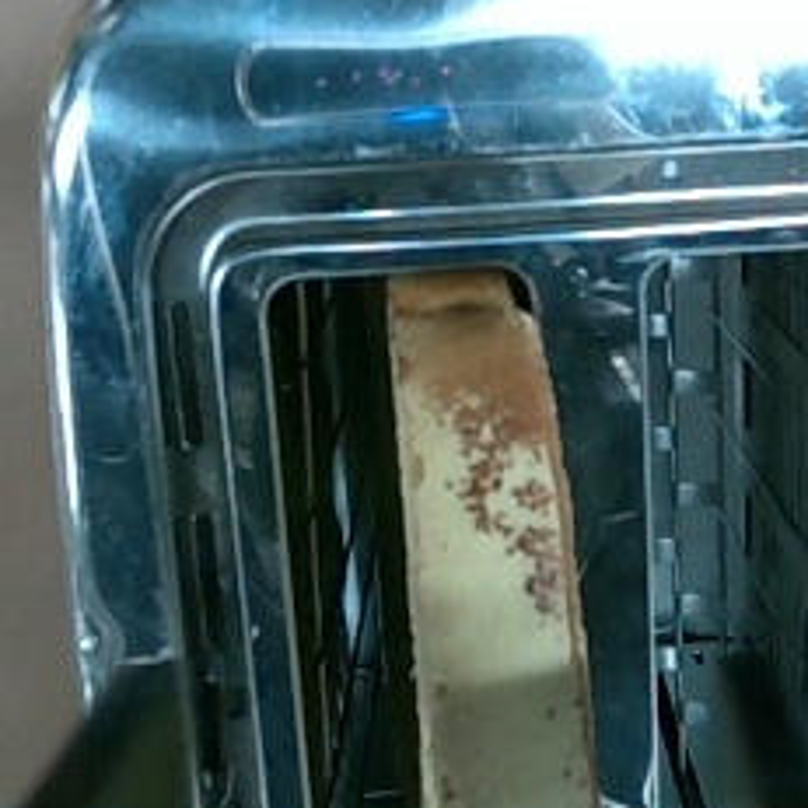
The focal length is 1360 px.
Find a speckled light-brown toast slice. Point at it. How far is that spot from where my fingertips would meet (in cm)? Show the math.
Where the fingertips would meet: at (450, 715), depth ≈ 16.4 cm
Speckled light-brown toast slice: at (491, 638), depth ≈ 16.2 cm
Ahead = object depth − fingertip depth = 16.2 − 16.4 = -0.2 cm
Right of the fingertips ≈ 0.5 cm
Down from the fingertips ≈ -1.0 cm
Total distance = √(ahead² + right² + down²) = √((-0.2)² + 0.5² + (-1.0)²) = 1.1 cm
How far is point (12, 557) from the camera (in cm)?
37.5
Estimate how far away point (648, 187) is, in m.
0.183
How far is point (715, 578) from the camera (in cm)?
34.6
